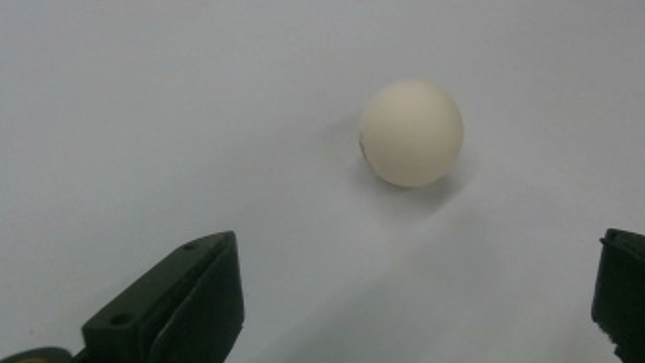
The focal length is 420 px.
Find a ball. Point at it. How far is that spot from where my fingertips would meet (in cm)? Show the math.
Where the fingertips would meet: pixel (412, 252), depth ≈ 11.4 cm
Ball: pixel (413, 133), depth ≈ 14.6 cm
Ahead = object depth − fingertip depth = 14.6 − 11.4 = 3.2 cm
Right of the fingertips ≈ 0.3 cm
Down from the fingertips ≈ -3.9 cm
Total distance = √(ahead² + right² + down²) = √(3.2² + 0.3² + (-3.9)²) = 5.1 cm
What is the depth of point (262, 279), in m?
0.143
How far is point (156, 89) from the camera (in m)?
0.186
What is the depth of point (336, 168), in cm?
17.4
